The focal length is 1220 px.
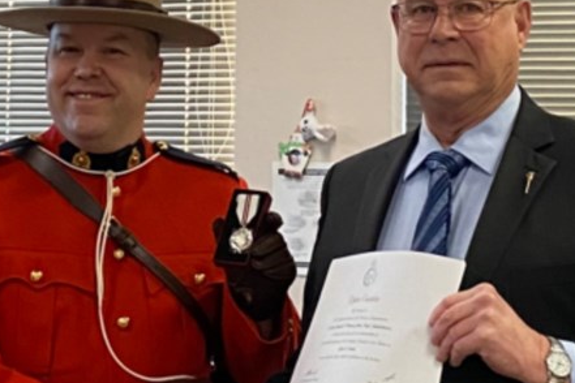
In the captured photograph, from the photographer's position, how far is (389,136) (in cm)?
375

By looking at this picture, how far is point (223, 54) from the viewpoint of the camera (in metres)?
4.08

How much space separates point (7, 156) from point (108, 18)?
10.5 inches

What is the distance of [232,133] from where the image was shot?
13.3ft

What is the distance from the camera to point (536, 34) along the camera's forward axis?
12.3 ft

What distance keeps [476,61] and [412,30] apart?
10 cm

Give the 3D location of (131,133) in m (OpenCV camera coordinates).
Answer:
(-0.24, -0.09, 1.85)

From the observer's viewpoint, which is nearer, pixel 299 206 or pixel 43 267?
pixel 43 267

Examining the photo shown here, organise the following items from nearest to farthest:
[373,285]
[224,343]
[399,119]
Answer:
[373,285] < [224,343] < [399,119]

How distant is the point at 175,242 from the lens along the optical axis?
186 centimetres

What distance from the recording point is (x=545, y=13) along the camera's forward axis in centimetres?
374

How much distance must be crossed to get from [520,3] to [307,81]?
86.6 inches

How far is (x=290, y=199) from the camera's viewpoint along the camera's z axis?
3.82 m

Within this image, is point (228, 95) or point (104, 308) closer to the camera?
point (104, 308)

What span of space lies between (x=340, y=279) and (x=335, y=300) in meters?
0.03

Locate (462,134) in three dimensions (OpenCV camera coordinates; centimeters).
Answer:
(24, -8, 167)

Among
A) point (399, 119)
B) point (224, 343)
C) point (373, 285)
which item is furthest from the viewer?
point (399, 119)

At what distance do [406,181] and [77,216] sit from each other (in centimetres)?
49

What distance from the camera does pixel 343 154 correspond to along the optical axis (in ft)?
12.4

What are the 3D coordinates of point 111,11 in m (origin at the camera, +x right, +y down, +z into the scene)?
(-0.25, -0.26, 1.77)

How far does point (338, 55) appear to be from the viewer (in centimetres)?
380

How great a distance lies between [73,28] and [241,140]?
216cm
